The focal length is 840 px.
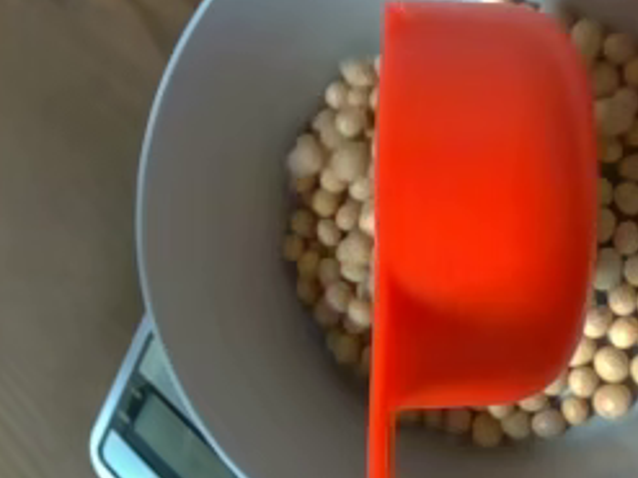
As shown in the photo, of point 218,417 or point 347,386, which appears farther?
point 347,386

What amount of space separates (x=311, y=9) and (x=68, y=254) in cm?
15.9

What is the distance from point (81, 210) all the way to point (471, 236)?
214 millimetres

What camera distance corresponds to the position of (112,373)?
0.284 metres

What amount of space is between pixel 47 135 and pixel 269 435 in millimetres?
172

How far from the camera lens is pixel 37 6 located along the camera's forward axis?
0.298m

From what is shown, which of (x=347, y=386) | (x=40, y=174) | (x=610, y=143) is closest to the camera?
(x=610, y=143)

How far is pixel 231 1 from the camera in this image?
159mm

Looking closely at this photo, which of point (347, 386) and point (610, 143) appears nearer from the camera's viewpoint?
point (610, 143)

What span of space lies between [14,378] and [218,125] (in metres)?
0.177

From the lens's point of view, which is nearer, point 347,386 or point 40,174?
point 347,386

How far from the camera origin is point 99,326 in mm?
286

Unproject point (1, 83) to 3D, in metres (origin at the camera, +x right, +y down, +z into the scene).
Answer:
(-0.111, -0.054, 0.307)

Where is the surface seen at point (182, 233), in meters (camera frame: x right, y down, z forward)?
(-0.027, -0.001, 0.171)

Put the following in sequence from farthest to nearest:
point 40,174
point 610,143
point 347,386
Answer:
point 40,174
point 347,386
point 610,143

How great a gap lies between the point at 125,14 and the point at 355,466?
0.582 ft

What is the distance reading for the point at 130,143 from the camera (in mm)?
279

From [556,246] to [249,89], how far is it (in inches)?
3.56

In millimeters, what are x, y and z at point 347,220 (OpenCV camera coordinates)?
(6, -3, 178)

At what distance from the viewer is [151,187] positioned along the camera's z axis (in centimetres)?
16.7

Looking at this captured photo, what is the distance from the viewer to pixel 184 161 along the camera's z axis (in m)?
0.170

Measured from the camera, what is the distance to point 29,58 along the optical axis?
300mm

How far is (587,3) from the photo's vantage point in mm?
157
